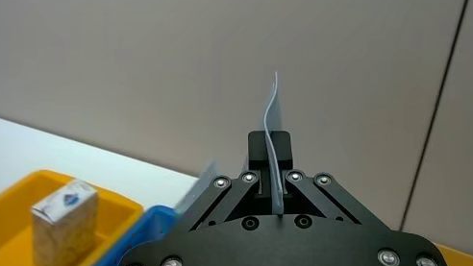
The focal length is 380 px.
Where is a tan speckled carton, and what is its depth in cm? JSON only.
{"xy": [63, 225], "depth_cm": 38.6}
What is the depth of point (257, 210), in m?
0.150
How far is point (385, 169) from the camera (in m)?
0.495
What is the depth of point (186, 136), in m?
0.593
